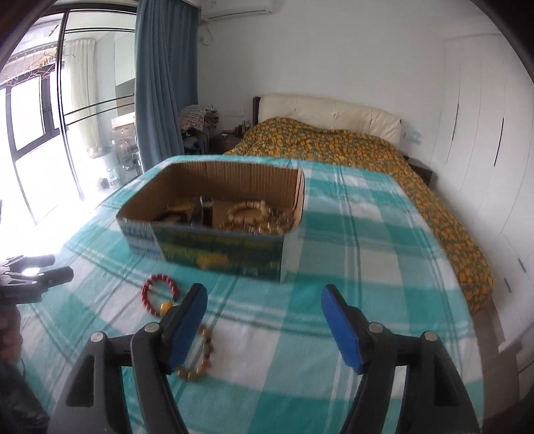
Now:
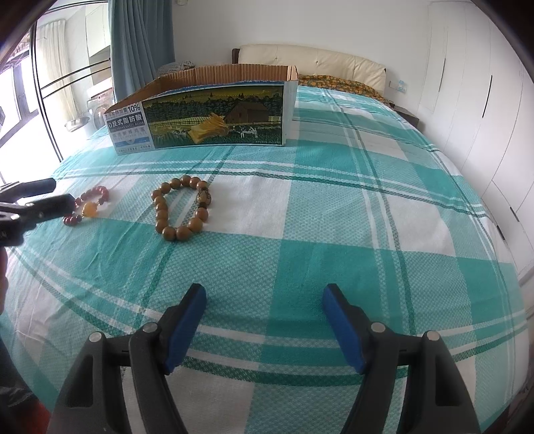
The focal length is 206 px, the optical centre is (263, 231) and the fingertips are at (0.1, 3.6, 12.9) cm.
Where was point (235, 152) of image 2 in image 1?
[237, 289]
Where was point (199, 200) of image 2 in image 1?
[204, 353]
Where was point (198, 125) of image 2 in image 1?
[204, 257]
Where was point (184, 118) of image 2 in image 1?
[191, 248]
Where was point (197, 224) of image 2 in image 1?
[203, 370]
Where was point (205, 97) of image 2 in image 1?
[210, 238]
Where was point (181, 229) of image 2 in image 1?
[191, 373]
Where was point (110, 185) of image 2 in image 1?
[127, 297]
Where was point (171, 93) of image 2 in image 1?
[177, 227]
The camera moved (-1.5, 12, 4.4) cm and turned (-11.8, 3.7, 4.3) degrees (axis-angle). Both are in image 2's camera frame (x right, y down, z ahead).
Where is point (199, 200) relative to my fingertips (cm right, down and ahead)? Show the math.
Same point in image 1: (204, 353)
Lens distortion: too large to triangulate
Estimated depth ≈ 16.2 cm
Right of the camera ≈ -5.3 cm
Down from the camera ≈ -2.5 cm
From the fingertips = (right, down, depth) − fingertips = (-5.3, -2.5, 16.2) − (0.1, 3.6, 12.9) = (-5.4, -6.1, 3.3) cm
If I closed now, would that point be between the fingertips? no
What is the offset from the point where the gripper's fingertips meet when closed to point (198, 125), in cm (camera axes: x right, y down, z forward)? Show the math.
Same point in image 1: (204, 257)
Lens distortion: too large to triangulate
Estimated depth ≈ 22.6 cm
Right of the camera ≈ -8.2 cm
Down from the camera ≈ -13.4 cm
From the fingertips = (right, down, depth) − fingertips = (-8.2, -13.4, 22.6) − (0.1, 3.6, 12.9) = (-8.3, -17.0, 9.7) cm
If I closed now, would that point be between the fingertips? no
